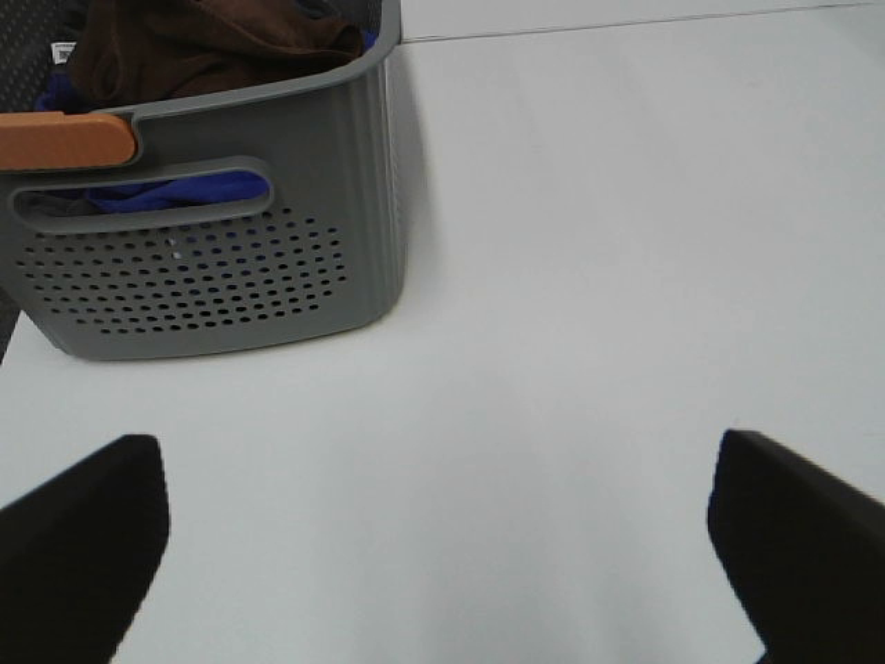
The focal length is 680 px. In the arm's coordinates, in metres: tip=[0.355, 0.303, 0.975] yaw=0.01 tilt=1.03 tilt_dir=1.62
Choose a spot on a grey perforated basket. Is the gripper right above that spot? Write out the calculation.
Grey perforated basket: at (262, 208)
Going straight down, the gripper lands: below the image
Offset right in the image ≈ -0.095 m
Offset up in the image ≈ 0.202 m
Image right, in the arm's axes = (cos(yaw), sin(yaw)) = (cos(0.01), sin(0.01)) = (1.000, 0.010)
Image up, in the arm's axes = (-sin(yaw), cos(yaw)) = (-0.010, 1.000)
Move = offset right · image right + offset up · image up = -0.095 · (1.000, 0.010) + 0.202 · (-0.010, 1.000) = (-0.097, 0.201) m
Target = tip + move = (0.355, 0.303) + (-0.097, 0.201) = (0.258, 0.504) m
Distance to move = √((-0.097)² + 0.201²) = 0.223 m
Lined up (within 0.02 m)? 0.223 ≥ 0.02, so no
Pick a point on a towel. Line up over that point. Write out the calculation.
Towel: at (208, 40)
Going straight down, the gripper lands: below the image
Offset right in the image ≈ -0.163 m
Offset up in the image ≈ 0.381 m
Image right, in the arm's axes = (cos(yaw), sin(yaw)) = (cos(0.01), sin(0.01)) = (1.000, 0.010)
Image up, in the arm's axes = (-sin(yaw), cos(yaw)) = (-0.010, 1.000)
Move = offset right · image right + offset up · image up = -0.163 · (1.000, 0.010) + 0.381 · (-0.010, 1.000) = (-0.167, 0.379) m
Target = tip + move = (0.355, 0.303) + (-0.167, 0.379) = (0.188, 0.682) m
Distance to move = √((-0.167)² + 0.379²) = 0.414 m
Lined up before the move (within 0.02 m)? 0.414 ≥ 0.02, so no
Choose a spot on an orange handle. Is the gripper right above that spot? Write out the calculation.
Orange handle: at (64, 140)
Going straight down, the gripper lands: below the image
Offset right in the image ≈ -0.164 m
Offset up in the image ≈ 0.188 m
Image right, in the arm's axes = (cos(yaw), sin(yaw)) = (cos(0.01), sin(0.01)) = (1.000, 0.010)
Image up, in the arm's axes = (-sin(yaw), cos(yaw)) = (-0.010, 1.000)
Move = offset right · image right + offset up · image up = -0.164 · (1.000, 0.010) + 0.188 · (-0.010, 1.000) = (-0.166, 0.186) m
Target = tip + move = (0.355, 0.303) + (-0.166, 0.186) = (0.189, 0.489) m
Distance to move = √((-0.166)² + 0.186²) = 0.249 m
Lined up (within 0.02 m)? 0.249 ≥ 0.02, so no
